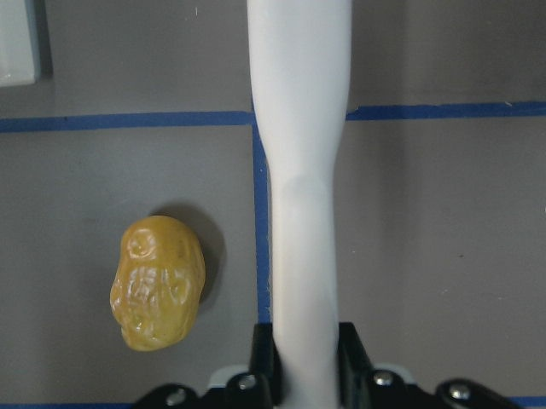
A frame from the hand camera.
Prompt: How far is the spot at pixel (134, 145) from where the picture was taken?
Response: Estimated at 28.8cm.

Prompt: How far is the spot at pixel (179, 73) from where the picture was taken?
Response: Estimated at 27.7cm.

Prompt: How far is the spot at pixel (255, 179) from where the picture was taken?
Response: Estimated at 29.2cm.

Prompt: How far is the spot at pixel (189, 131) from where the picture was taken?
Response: Estimated at 28.5cm.

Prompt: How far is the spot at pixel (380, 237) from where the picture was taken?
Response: Estimated at 30.1cm.

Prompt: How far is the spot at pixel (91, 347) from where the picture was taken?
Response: Estimated at 32.4cm.

